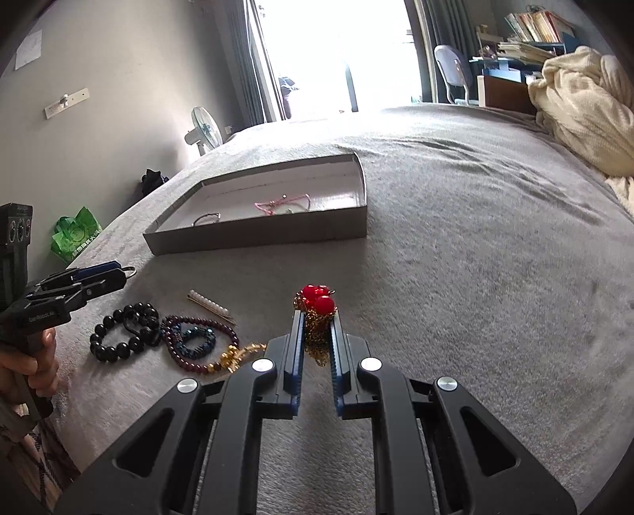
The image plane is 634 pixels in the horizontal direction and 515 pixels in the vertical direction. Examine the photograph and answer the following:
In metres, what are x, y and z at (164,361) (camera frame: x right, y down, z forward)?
(-0.118, 0.080, 0.154)

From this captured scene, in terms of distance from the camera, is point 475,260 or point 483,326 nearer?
point 483,326

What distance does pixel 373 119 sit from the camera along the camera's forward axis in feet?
2.493

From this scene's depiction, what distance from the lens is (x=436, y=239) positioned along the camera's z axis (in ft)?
0.712

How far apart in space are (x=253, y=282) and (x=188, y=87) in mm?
2316

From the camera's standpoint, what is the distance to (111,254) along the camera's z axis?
33.7cm

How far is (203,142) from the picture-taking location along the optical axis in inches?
65.42

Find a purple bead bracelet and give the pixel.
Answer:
(198, 345)

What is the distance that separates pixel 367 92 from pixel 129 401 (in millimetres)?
2917

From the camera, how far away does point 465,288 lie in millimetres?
166

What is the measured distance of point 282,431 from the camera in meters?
0.112

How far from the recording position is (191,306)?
0.675 ft

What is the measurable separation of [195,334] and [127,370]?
7.2cm

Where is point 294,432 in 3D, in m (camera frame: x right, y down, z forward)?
(-0.011, 0.096, 0.111)

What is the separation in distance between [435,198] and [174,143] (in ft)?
6.636

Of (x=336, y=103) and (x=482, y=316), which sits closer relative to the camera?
(x=482, y=316)

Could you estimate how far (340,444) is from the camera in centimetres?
10.2

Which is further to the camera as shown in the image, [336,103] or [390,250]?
[336,103]

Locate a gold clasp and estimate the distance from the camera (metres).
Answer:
(234, 359), 0.152 metres

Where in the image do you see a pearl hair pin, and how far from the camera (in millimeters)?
(210, 303), 199 millimeters
